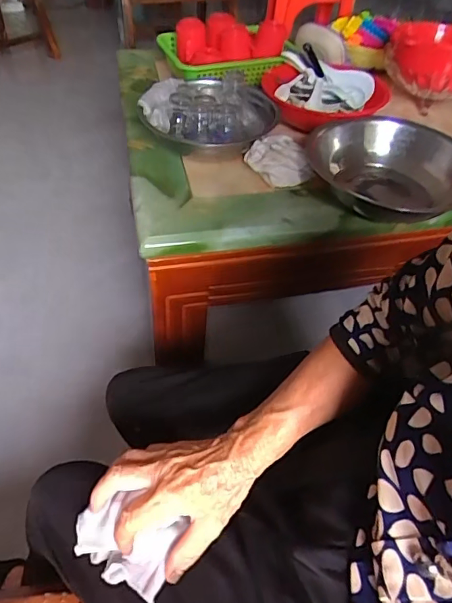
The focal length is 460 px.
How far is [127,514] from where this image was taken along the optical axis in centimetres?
39.3

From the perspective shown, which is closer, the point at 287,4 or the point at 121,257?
the point at 121,257

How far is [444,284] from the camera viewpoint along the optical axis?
0.34 metres

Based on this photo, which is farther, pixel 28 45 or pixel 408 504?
pixel 28 45

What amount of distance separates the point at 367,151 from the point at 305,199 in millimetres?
162

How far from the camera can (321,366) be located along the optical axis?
0.42 meters

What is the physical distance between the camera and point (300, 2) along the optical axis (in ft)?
7.21

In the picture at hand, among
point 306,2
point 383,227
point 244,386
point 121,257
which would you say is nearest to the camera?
point 244,386

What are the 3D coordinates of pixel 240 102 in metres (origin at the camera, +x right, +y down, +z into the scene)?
(0.027, -0.365, 0.811)

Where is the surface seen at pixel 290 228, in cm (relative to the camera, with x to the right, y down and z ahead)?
(10.2, -11.7, 72.8)

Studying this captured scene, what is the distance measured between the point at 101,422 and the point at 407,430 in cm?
84.9

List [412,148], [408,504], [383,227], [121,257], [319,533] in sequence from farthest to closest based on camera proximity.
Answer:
1. [121,257]
2. [412,148]
3. [383,227]
4. [319,533]
5. [408,504]

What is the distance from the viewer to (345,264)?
0.82 m

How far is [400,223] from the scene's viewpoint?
0.76 metres

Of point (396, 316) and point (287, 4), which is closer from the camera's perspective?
point (396, 316)

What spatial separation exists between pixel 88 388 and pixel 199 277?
1.439ft

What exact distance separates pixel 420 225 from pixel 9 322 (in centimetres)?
92.9

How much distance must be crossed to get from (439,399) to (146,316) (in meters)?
0.93

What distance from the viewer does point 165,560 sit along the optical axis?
1.337ft

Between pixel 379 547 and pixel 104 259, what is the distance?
1.07 m

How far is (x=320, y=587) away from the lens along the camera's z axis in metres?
0.34

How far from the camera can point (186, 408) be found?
1.720ft

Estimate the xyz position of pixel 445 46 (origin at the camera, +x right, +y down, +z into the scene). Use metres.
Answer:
(0.478, -0.557, 0.978)
